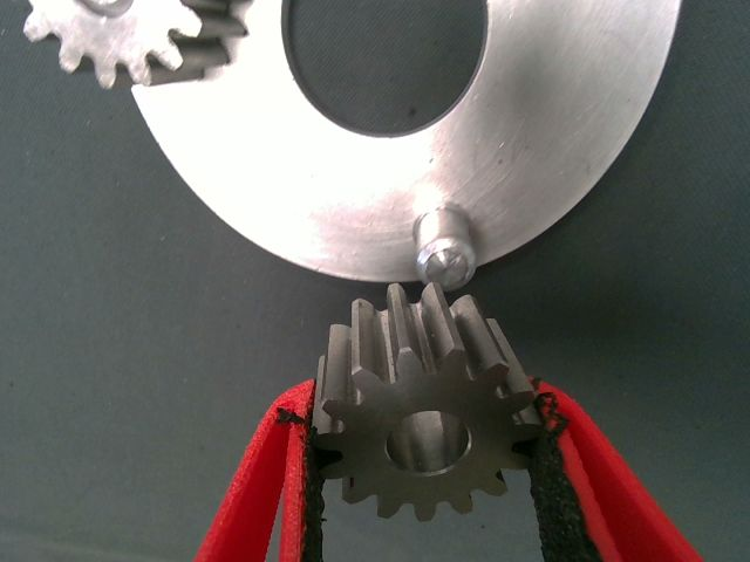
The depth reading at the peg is 0.113 meters.
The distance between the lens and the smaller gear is 0.091 meters.
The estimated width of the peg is 0.015 meters.
